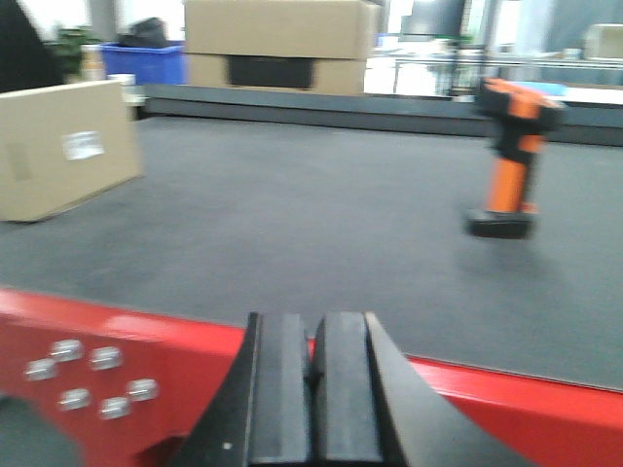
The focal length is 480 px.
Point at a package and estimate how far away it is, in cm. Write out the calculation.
Position in the image: (68, 141)
Endpoints: (57, 86), (73, 205)
Size in pixels = √((73 − 57)² + (205 − 86)²) = 120 px
Actual size ≈ 15.7 cm
Depth = focal length × actual size / size in pixels = 480 × 15.7 / 120 = 62.8 cm
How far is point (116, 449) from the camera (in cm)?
42.4
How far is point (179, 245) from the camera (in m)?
0.550
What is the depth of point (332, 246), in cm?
56.0
